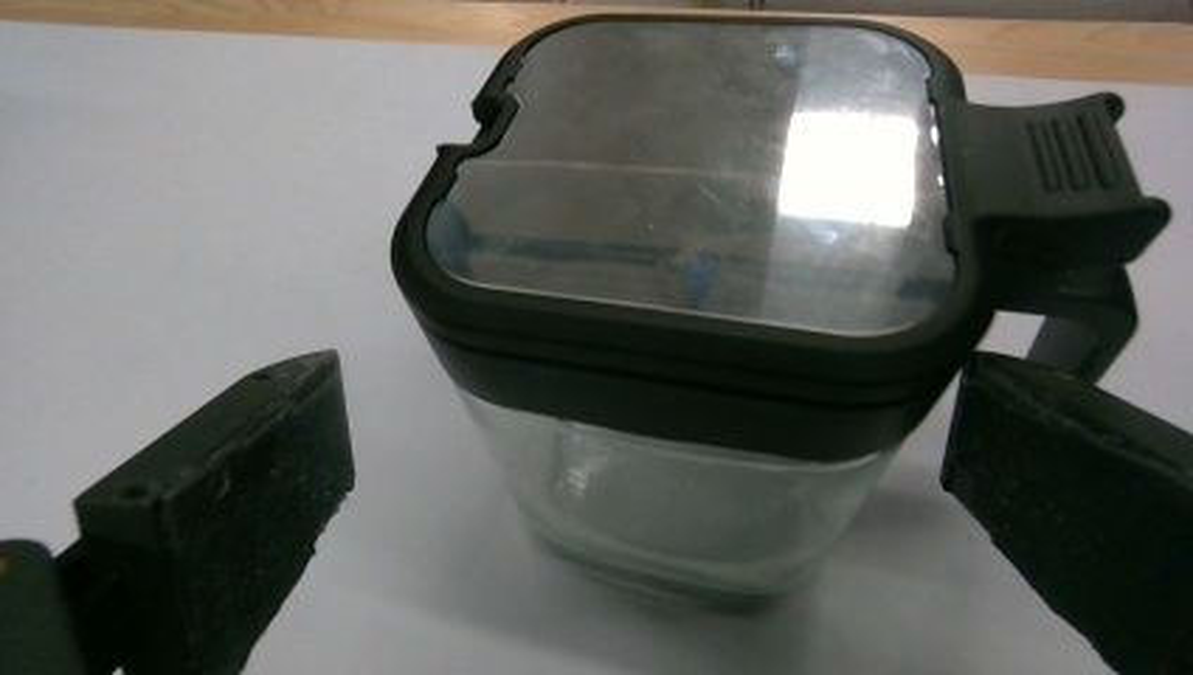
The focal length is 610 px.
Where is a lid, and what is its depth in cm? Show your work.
Position in the image: (707, 178)
Edges: (459, 166), (940, 183)
Span in pixels = sqrt((940 - 459)**2 + (183 - 166)**2) = 481 px
True span ~ 6.5 cm
Distance from the camera = focal length * true span / span in pixels = 610 * 6.5 / 481 = 8.2 cm
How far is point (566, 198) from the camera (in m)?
0.083
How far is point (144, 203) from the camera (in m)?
0.238
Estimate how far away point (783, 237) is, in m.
0.076
